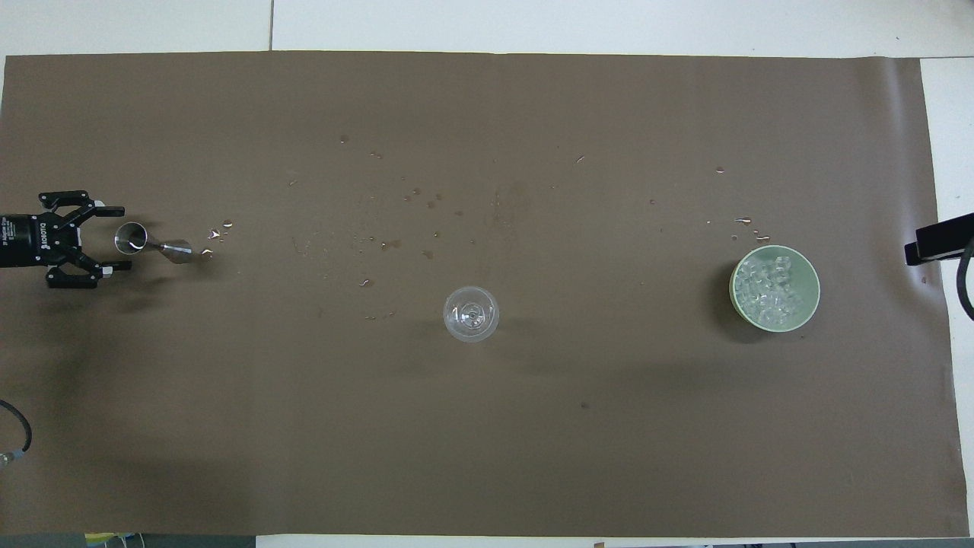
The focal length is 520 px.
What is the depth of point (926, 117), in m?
0.88
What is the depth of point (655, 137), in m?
0.88
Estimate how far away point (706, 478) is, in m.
0.82
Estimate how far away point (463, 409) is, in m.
0.84
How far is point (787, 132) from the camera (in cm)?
88.2
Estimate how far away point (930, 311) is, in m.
0.84
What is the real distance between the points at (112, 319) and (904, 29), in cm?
143.6
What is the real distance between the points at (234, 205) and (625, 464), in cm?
76.6
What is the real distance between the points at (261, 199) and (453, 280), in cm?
34.9
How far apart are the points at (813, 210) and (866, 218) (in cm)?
8.4
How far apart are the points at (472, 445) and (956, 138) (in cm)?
95.9
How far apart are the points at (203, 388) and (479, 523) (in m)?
0.49
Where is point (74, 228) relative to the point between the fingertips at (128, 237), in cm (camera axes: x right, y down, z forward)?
-4.7, -1.0, -4.7
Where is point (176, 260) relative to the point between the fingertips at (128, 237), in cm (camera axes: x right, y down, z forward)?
4.6, 3.4, 4.8
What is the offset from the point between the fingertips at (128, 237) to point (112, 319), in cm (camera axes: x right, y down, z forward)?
-5.3, 13.0, 3.9
